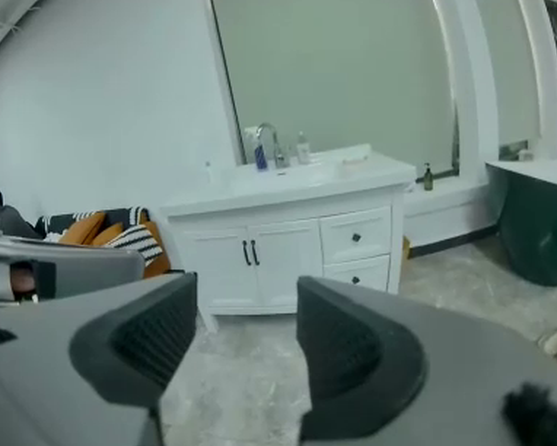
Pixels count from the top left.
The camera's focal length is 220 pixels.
(1) Can you see the vanity?
Solution: yes
(2) Can you measure pixel (385, 252) to pixel (379, 128) in metres? Tell me briefly.
Solution: ~0.839m
